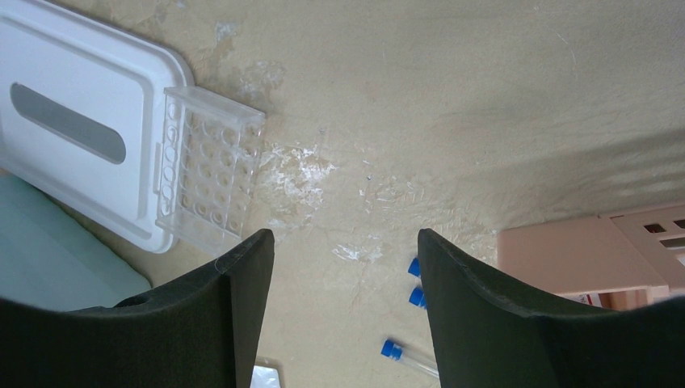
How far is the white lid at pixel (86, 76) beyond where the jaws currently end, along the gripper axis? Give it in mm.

220

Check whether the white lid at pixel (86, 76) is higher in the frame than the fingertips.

yes

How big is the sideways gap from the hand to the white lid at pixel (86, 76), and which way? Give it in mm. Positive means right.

-251

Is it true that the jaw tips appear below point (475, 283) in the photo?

no

